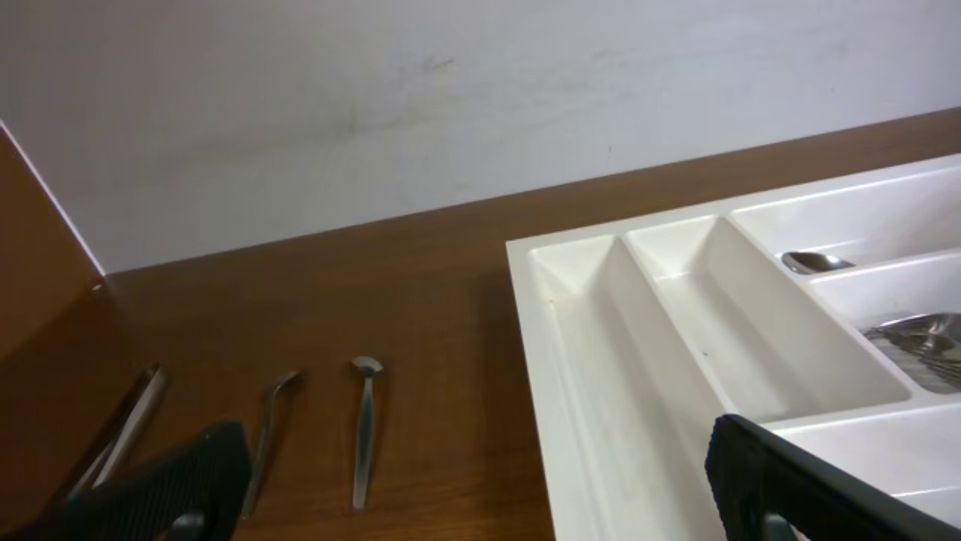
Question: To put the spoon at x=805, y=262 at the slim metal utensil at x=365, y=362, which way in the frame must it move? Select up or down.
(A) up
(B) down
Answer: (B)

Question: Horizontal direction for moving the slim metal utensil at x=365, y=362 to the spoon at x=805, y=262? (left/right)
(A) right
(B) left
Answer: (A)

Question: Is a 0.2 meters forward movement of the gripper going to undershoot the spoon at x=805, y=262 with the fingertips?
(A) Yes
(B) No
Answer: (A)

